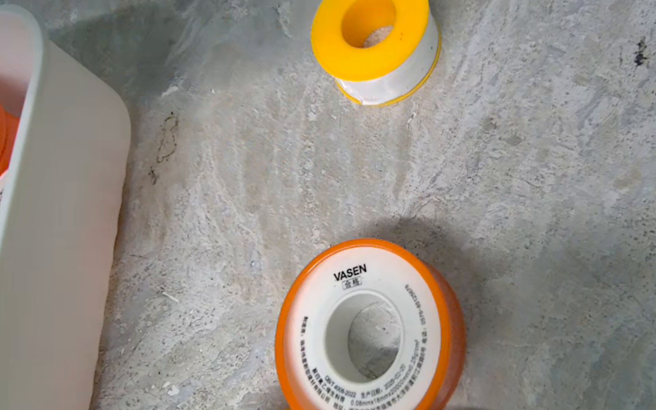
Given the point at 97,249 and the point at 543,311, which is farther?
the point at 97,249

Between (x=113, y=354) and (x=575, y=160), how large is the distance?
0.23m

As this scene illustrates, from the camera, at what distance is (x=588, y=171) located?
0.17 metres

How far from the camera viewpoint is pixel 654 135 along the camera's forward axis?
162 millimetres

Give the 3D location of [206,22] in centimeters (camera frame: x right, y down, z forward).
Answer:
(-6.8, -9.9, 28.5)

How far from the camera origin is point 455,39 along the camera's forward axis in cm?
21.2

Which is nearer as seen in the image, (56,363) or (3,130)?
(56,363)

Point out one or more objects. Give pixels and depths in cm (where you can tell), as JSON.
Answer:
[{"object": "loose orange spool", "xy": [370, 340], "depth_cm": 18.8}, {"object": "lone yellow ring", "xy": [373, 24]}]

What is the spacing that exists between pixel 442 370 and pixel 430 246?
0.173 feet

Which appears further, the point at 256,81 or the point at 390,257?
the point at 256,81

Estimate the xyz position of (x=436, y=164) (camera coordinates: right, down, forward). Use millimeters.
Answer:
(49, -16, 198)

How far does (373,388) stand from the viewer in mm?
161

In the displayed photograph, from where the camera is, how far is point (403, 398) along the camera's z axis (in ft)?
0.51

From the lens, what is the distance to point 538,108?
18.5cm

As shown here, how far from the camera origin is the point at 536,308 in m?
0.16

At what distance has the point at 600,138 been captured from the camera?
0.560 feet

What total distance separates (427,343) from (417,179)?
0.233 feet

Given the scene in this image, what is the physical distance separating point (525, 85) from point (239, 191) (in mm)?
143
